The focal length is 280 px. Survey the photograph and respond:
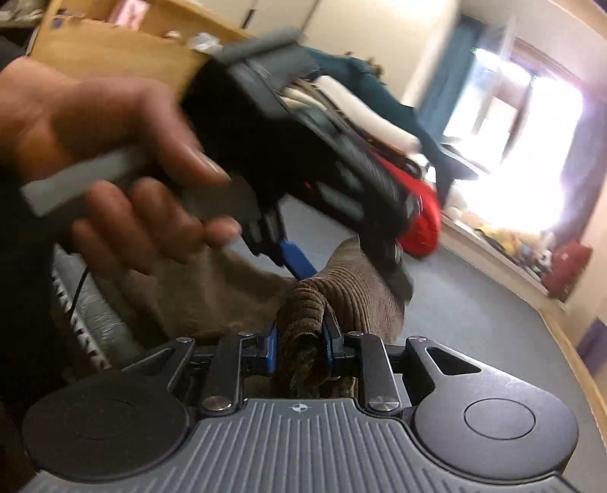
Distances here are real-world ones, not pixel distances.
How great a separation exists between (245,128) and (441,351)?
0.401 ft

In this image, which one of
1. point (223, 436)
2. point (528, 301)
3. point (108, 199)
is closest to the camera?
point (223, 436)

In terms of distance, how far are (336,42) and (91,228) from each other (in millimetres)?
1851

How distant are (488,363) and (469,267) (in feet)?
3.00

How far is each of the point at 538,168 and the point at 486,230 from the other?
82.7 centimetres

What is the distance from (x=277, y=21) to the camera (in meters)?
1.27

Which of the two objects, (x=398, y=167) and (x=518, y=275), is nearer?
(x=398, y=167)

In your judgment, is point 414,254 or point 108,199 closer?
point 108,199

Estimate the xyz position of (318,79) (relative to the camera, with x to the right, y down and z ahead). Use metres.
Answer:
(0.084, -0.831, 1.163)

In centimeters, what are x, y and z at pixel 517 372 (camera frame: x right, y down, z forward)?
(57.2, 30.9, 54.3)

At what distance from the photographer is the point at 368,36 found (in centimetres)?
131.8

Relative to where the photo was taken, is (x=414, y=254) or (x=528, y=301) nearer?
(x=414, y=254)

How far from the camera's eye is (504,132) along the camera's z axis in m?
1.70

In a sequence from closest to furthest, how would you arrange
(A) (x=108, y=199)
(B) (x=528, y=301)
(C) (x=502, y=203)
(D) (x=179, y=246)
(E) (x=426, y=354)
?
(E) (x=426, y=354) < (A) (x=108, y=199) < (D) (x=179, y=246) < (B) (x=528, y=301) < (C) (x=502, y=203)

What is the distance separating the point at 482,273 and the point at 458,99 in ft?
4.44

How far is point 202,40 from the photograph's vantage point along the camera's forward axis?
94.3cm

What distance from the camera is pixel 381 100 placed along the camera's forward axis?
113.8 centimetres

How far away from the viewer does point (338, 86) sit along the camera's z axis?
114.3 centimetres

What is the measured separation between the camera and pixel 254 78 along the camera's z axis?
0.366 ft

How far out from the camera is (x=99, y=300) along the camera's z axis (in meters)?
0.28

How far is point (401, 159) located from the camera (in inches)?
42.32

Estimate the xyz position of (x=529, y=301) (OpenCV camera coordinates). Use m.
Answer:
(1.329, 0.267, 1.253)

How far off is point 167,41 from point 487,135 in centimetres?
225.0
